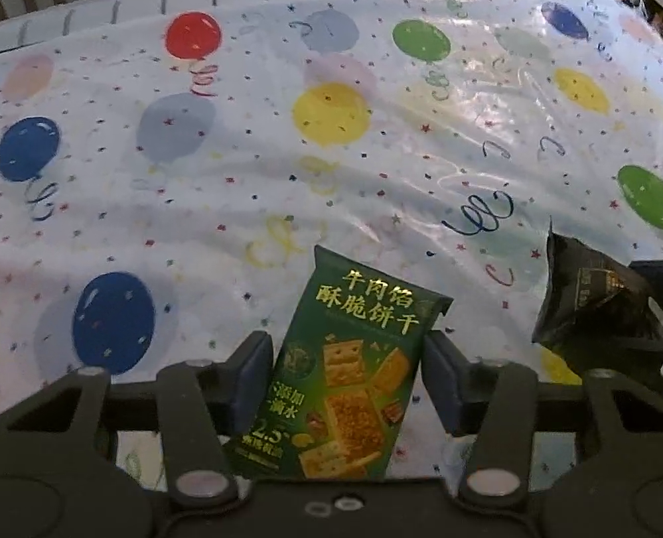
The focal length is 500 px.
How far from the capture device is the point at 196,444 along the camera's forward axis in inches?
2.83

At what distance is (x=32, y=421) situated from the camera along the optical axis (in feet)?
0.243

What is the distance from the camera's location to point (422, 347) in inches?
6.07

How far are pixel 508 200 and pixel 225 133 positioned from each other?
15.1 cm

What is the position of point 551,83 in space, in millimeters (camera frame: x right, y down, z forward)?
(149, -123, 294)

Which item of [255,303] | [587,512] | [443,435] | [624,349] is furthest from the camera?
[255,303]

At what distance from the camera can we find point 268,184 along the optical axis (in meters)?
0.237

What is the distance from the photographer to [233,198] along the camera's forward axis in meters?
0.231

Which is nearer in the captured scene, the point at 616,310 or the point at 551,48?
the point at 616,310

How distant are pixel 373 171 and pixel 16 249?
0.184 metres

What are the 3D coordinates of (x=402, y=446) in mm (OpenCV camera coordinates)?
(26, 68, 180)

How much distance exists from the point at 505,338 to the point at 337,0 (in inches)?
10.31

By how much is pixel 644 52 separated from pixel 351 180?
0.308 meters

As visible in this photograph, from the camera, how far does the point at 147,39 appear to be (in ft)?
0.951

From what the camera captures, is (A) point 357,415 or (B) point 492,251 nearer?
(A) point 357,415

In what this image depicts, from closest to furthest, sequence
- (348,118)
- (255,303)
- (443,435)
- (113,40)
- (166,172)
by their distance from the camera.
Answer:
(443,435)
(255,303)
(166,172)
(348,118)
(113,40)

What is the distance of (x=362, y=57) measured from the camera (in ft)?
0.955

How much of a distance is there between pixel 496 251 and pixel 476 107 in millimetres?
101

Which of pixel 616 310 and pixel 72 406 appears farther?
pixel 616 310

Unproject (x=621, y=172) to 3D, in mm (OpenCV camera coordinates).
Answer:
(176, -55, 259)

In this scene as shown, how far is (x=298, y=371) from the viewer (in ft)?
0.496

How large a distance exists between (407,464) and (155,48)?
28.2 centimetres

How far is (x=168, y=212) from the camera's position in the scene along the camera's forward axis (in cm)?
22.4
